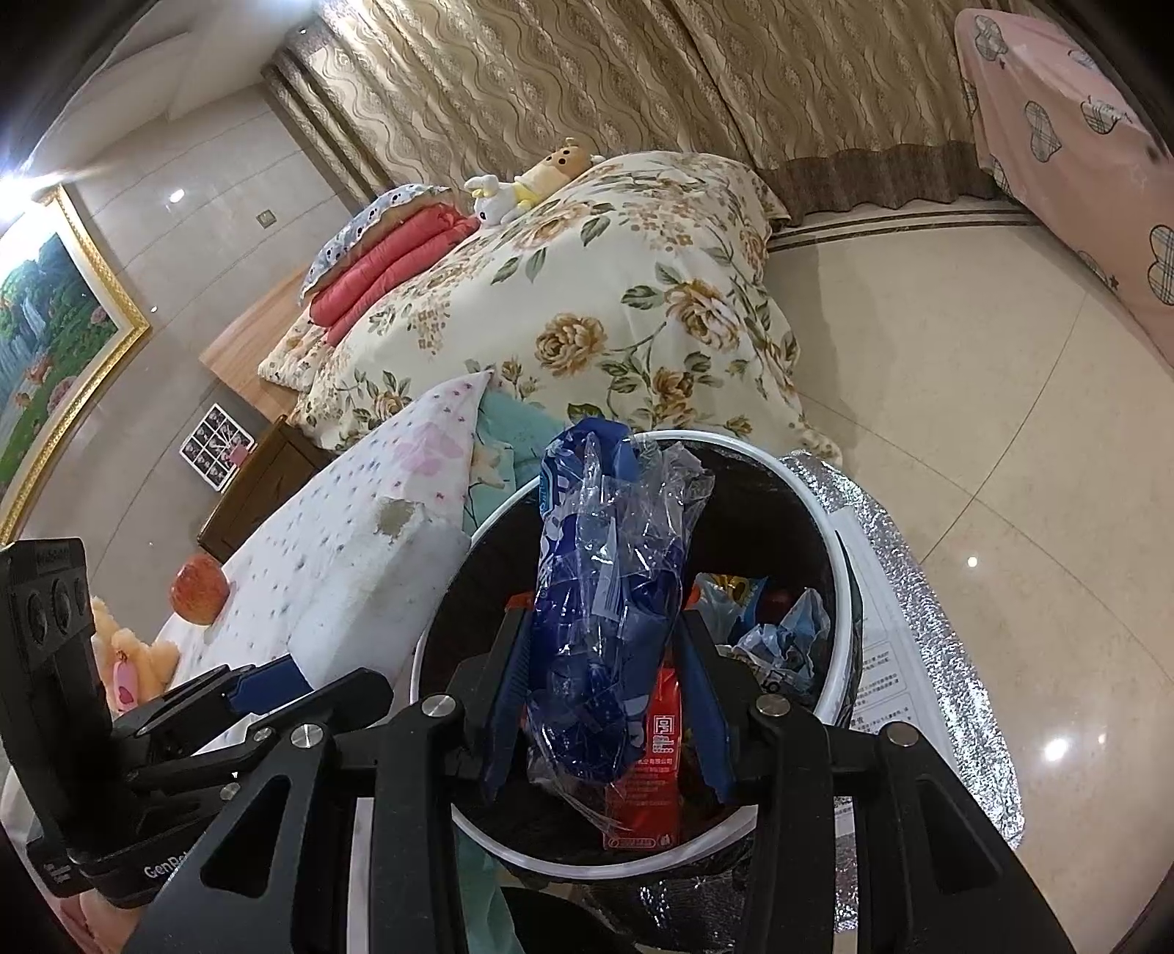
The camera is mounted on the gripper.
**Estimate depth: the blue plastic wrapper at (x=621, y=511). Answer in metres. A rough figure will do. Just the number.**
0.12

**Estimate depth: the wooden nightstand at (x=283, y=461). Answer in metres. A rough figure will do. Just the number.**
1.26

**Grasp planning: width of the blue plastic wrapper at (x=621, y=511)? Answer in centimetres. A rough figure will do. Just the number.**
4

